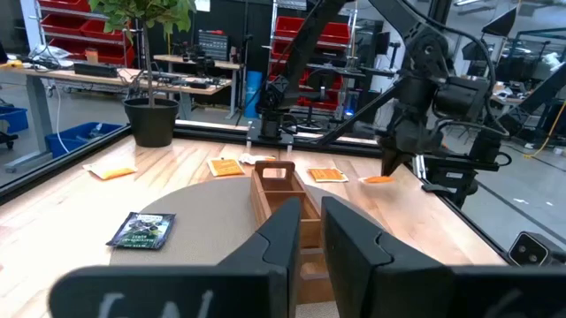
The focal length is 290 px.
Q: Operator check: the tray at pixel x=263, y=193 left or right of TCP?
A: Left
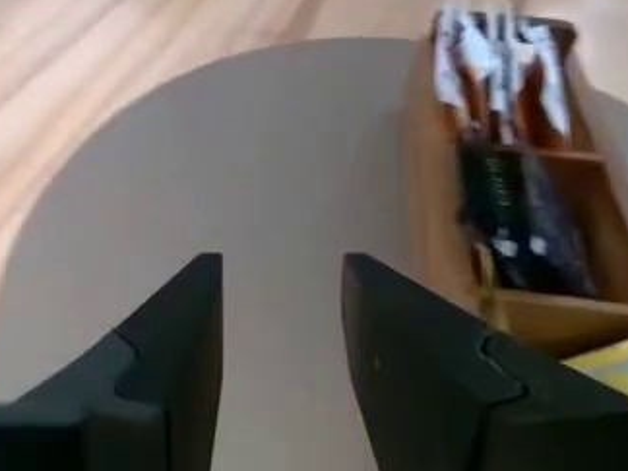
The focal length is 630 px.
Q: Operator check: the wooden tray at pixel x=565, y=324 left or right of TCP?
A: Right
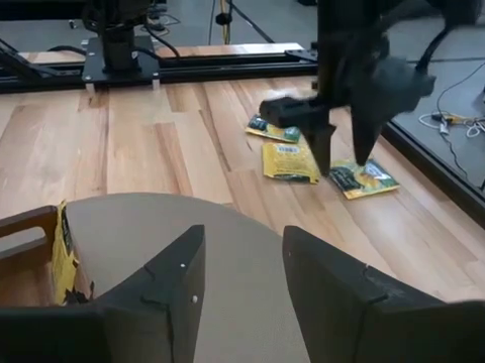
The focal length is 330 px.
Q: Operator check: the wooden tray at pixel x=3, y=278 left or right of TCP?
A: Left
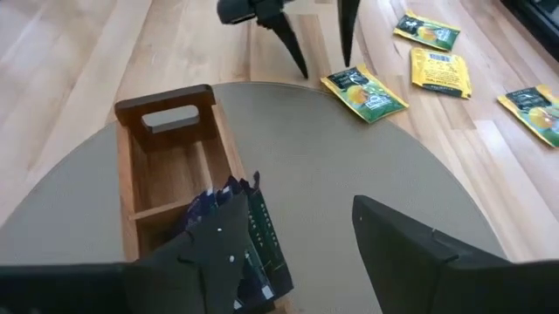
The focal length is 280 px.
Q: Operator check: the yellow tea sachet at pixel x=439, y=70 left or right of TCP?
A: Right
